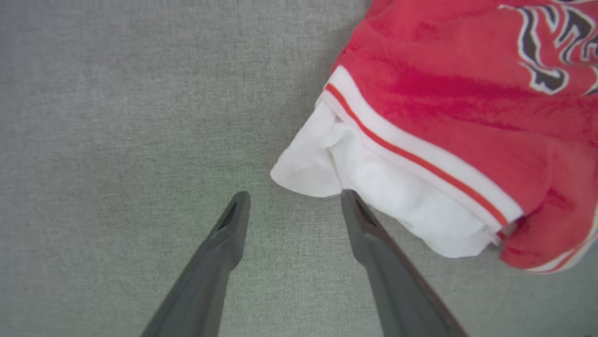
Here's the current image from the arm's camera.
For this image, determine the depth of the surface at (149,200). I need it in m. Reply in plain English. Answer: The camera is separated from the surface at (149,200) by 0.130 metres.
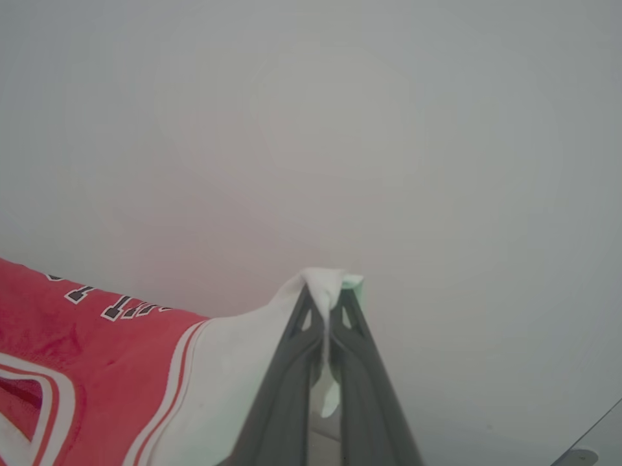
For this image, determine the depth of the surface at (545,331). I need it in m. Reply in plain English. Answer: The camera is separated from the surface at (545,331) by 0.352 metres.
